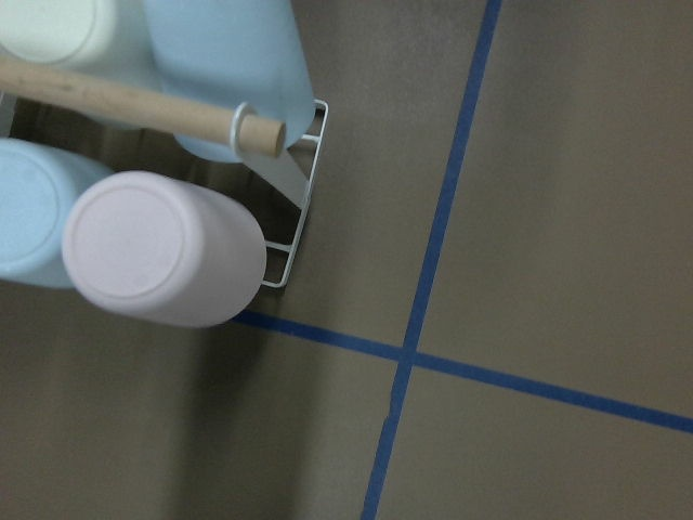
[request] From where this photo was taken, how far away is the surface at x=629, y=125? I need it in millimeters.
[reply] The surface at x=629, y=125 sits about 346 millimeters away.
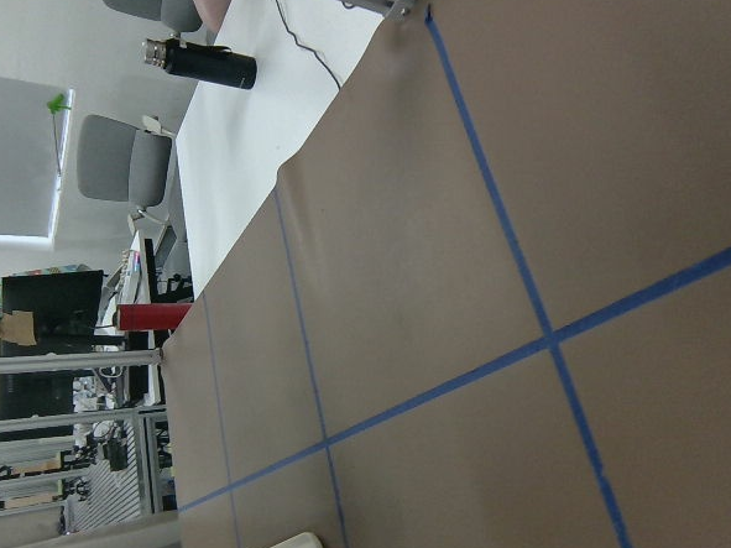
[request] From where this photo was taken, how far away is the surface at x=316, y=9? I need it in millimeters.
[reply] The surface at x=316, y=9 sits about 1010 millimeters away.
